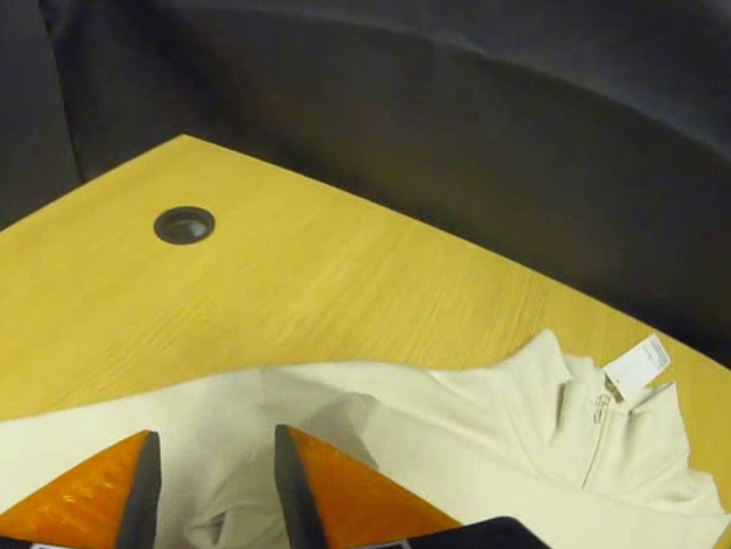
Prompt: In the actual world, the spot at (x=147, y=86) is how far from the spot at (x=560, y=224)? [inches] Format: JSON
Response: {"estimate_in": 20.7}

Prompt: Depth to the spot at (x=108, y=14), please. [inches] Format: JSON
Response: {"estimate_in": 16.2}

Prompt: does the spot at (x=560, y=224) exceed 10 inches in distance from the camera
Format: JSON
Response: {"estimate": true}

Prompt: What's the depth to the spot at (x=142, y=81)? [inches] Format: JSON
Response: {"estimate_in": 18.6}

